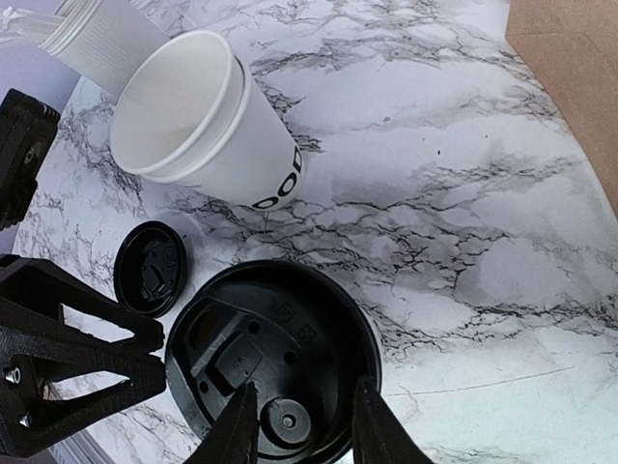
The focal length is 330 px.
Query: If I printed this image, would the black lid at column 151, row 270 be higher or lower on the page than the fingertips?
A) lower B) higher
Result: B
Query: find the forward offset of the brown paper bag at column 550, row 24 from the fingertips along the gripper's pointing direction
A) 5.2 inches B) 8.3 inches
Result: A
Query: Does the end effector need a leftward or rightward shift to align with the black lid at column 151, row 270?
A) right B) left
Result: B
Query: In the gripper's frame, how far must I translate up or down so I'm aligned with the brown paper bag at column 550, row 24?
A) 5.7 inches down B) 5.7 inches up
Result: B
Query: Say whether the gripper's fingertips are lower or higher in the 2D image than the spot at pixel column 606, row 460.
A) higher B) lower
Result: A
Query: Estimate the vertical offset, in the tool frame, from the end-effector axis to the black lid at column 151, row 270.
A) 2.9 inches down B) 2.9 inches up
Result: A
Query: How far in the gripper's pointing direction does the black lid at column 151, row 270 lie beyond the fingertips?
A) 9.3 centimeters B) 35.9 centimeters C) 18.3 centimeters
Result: C
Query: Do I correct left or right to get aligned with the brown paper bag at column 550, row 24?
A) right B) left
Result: A
